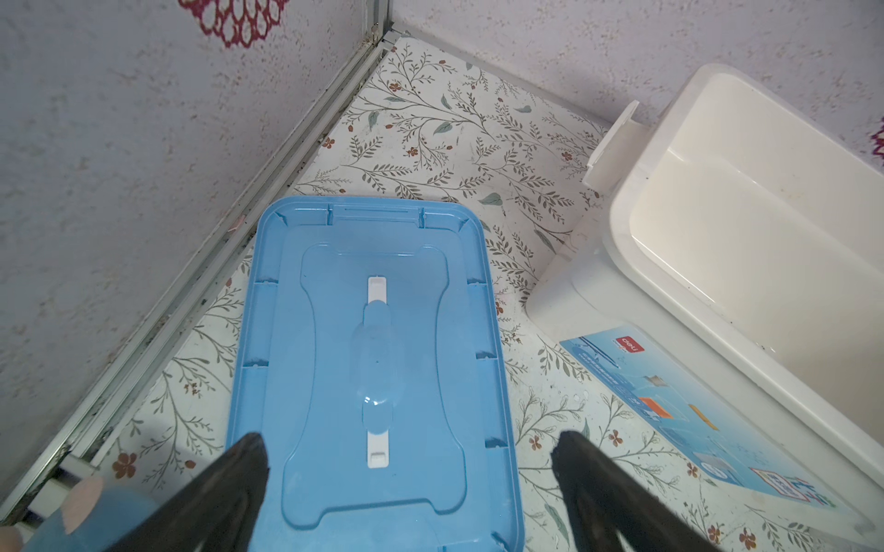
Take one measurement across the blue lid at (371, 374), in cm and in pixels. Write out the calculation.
Real size ≈ 25.1 cm
Opposite edges: (235, 374), (505, 374)
Size in the image = 505 − 235 = 270 px
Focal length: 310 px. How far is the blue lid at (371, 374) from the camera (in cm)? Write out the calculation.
Depth = focal length × real size / size in the image = 310 × 25.1 / 270 = 28.8 cm
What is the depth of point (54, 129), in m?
0.201
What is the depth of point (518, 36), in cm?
46.4
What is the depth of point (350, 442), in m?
0.271
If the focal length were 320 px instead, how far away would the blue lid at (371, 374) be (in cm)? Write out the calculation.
Depth = focal length × real size / size in the image = 320 × 25.1 / 270 = 29.7 cm
